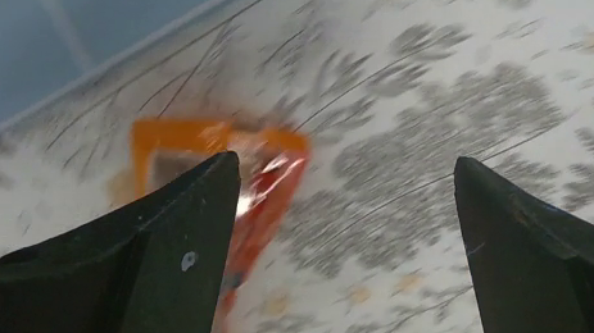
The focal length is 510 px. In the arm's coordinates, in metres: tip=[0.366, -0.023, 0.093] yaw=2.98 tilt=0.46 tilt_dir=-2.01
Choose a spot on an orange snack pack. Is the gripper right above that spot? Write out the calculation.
Orange snack pack: at (168, 146)
Spot straight below the gripper: (325, 77)
Offset right in the image ~ -0.065 m
Offset up in the image ~ -0.019 m
Image right, in the arm's axes = (cos(yaw), sin(yaw)) = (cos(2.98), sin(2.98)) = (-0.987, 0.161)
Image up, in the arm's axes = (-sin(yaw), cos(yaw)) = (-0.161, -0.987)
Move = offset right * image right + offset up * image up = -0.065 * (-0.987, 0.161) + (-0.019) * (-0.161, -0.987) = (0.067, 0.008) m
New position = tip + move = (0.366, -0.023) + (0.067, 0.008) = (0.433, -0.015) m
Length of the move = sqrt(0.067**2 + 0.008**2) = 0.067 m
Lined up (within 0.02 m)? 0.067 >= 0.02, so no
